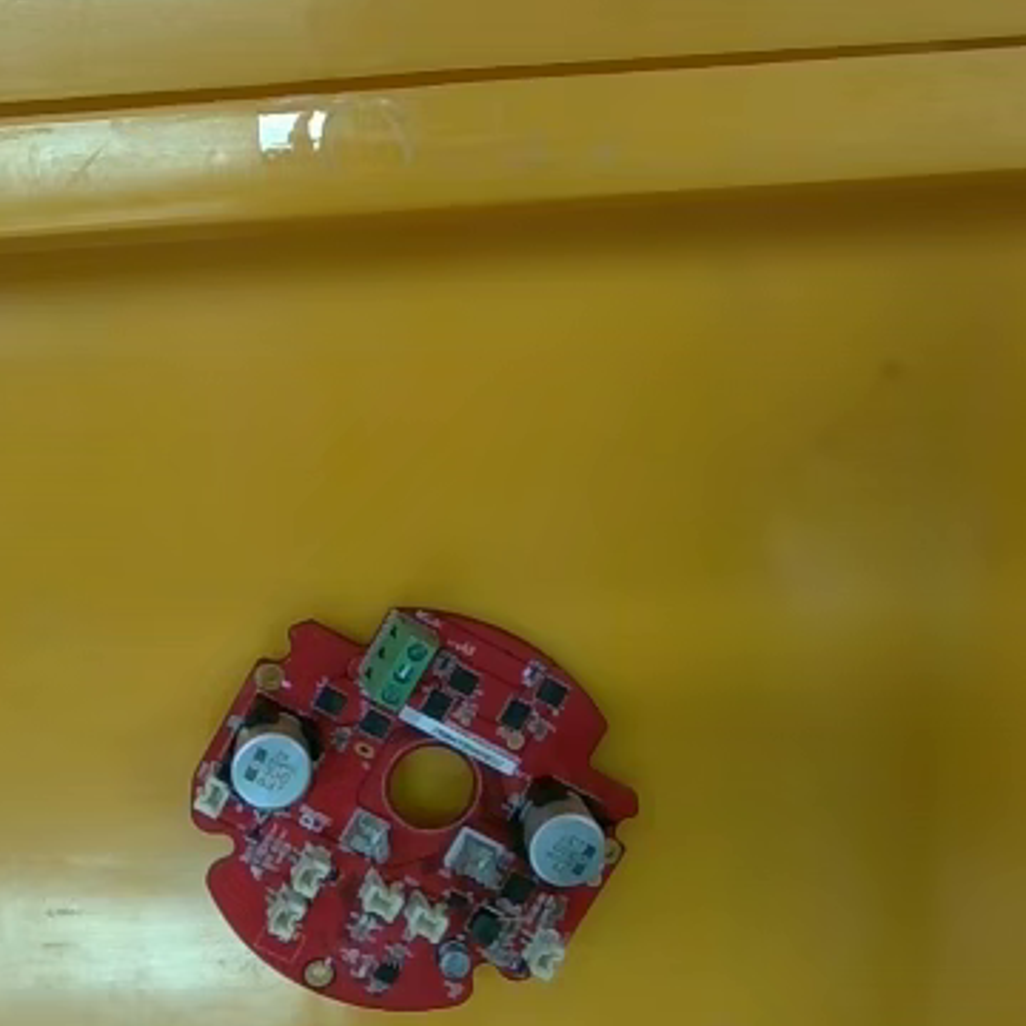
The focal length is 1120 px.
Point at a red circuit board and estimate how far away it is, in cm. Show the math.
Location: (520, 728)
Opposite edges: (230, 712), (589, 911)
Size in pixels = √((589 - 230)² + (911 - 712)²) = 410 px
Actual size ≈ 9.0 cm
Depth = focal length × actual size / size in pixels = 1120 × 9.0 / 410 = 24.6 cm
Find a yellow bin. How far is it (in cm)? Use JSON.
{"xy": [790, 81], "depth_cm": 14.3}
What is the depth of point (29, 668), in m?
0.239
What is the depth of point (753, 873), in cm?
25.5
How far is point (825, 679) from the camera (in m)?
0.240
